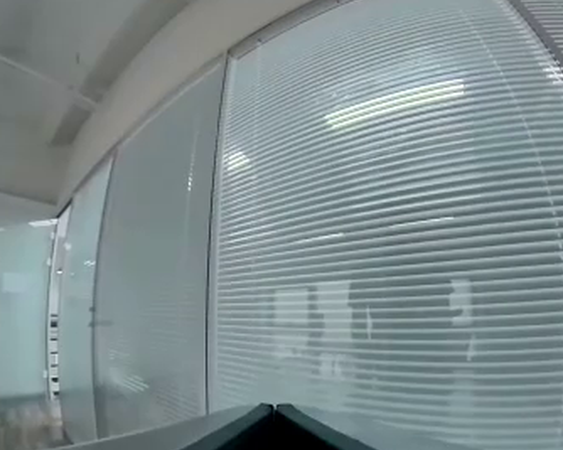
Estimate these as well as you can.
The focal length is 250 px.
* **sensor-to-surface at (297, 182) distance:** 697 millimetres
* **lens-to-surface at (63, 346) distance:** 1548 millimetres
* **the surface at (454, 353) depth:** 386 millimetres
